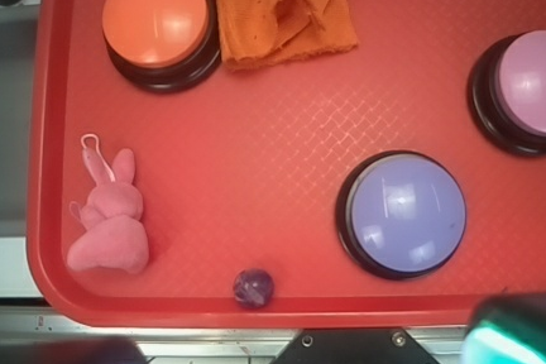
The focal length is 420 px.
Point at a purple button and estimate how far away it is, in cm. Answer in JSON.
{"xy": [405, 206], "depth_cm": 25.7}
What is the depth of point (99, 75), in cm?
29.6
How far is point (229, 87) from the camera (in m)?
0.298
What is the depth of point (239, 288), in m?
0.265
